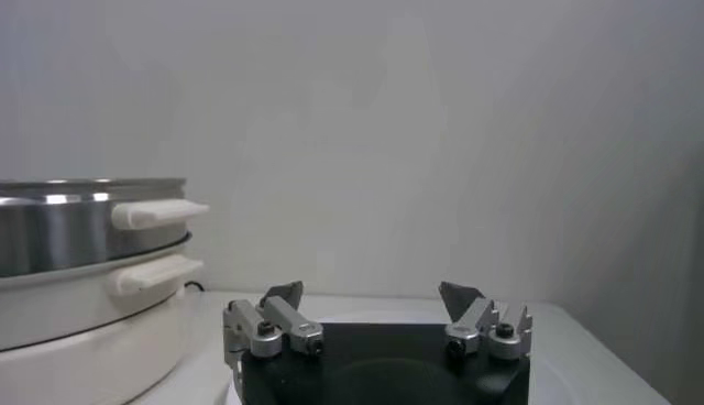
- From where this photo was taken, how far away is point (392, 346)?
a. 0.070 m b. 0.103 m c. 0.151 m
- c. 0.151 m
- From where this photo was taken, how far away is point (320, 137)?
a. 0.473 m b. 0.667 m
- b. 0.667 m
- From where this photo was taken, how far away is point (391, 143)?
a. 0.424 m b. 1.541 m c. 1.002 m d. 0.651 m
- d. 0.651 m
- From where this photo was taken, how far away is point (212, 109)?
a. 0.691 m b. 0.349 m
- a. 0.691 m
